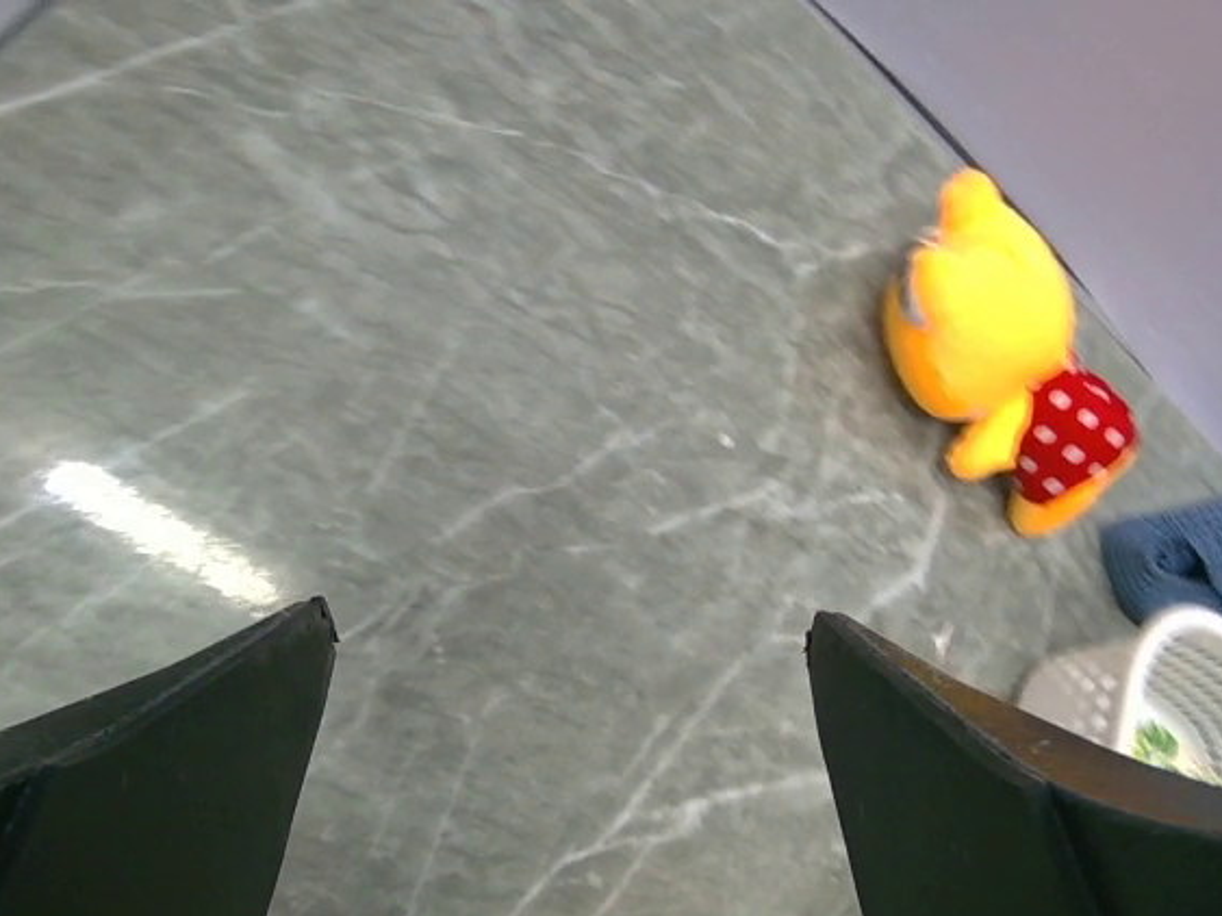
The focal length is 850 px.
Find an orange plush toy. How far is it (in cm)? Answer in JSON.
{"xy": [979, 304], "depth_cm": 42.4}
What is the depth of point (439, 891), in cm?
33.1
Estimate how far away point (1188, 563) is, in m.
0.524
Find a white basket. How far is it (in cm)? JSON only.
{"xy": [1197, 673], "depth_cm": 49.8}
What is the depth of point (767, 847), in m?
0.405
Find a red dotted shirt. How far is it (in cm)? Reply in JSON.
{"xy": [1079, 428], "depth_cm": 46.0}
